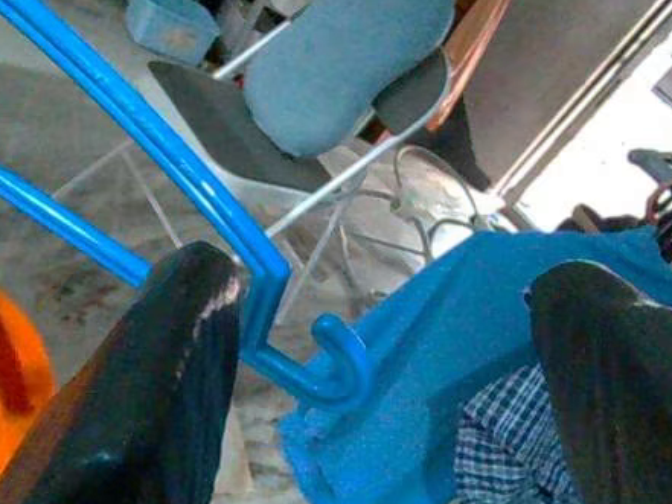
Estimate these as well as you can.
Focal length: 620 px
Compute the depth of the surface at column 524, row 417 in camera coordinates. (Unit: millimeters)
~671 mm
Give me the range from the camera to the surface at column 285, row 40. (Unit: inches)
~48.3 in
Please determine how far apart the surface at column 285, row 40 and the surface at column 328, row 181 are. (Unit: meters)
~0.291 m
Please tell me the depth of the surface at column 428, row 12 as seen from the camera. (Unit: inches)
~44.7 in
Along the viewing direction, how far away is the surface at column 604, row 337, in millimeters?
~78 mm
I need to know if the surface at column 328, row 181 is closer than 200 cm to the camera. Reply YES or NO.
YES
